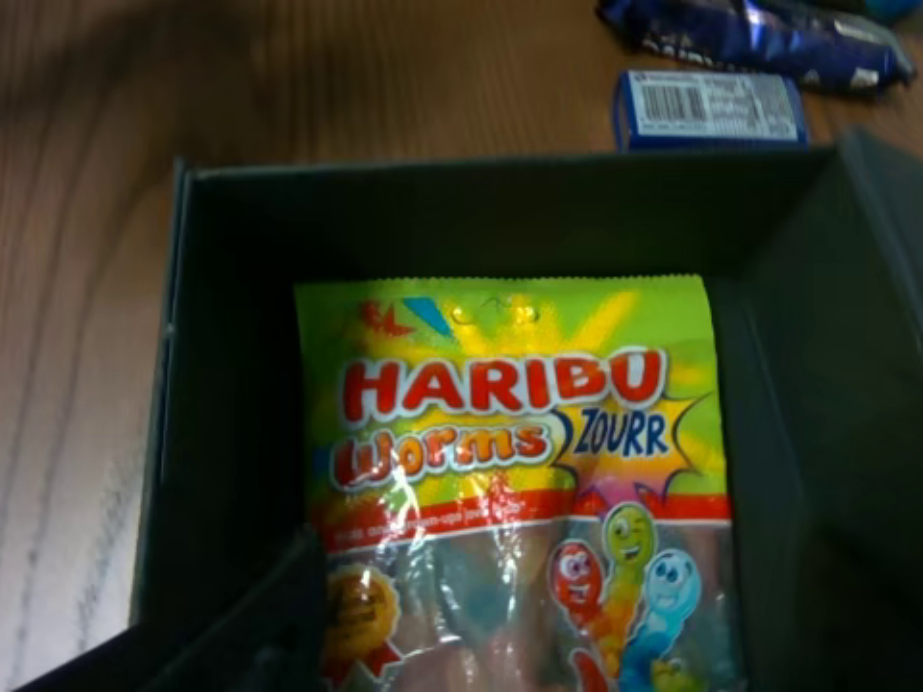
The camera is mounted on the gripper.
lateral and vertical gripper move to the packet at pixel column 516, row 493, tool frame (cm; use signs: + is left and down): 1.1, 4.9
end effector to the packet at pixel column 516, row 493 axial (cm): 8.2
